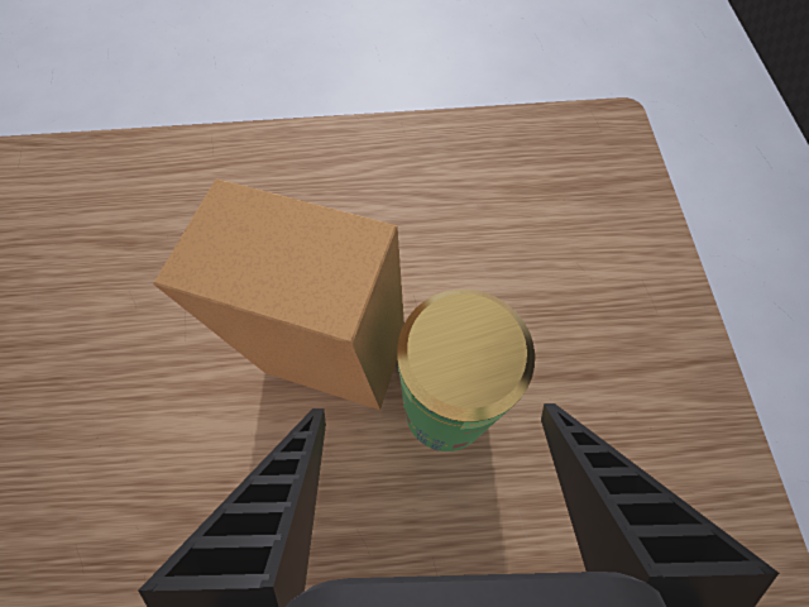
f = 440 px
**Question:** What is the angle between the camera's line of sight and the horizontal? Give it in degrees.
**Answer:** About 67°

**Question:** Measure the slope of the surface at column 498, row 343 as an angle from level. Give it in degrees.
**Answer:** About 0°

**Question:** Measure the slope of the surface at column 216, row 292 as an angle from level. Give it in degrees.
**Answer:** About 1°

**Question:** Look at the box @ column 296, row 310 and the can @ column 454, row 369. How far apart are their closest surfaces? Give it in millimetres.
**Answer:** About 14 millimetres

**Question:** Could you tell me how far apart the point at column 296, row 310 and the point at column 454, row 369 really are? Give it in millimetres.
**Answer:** About 63 millimetres

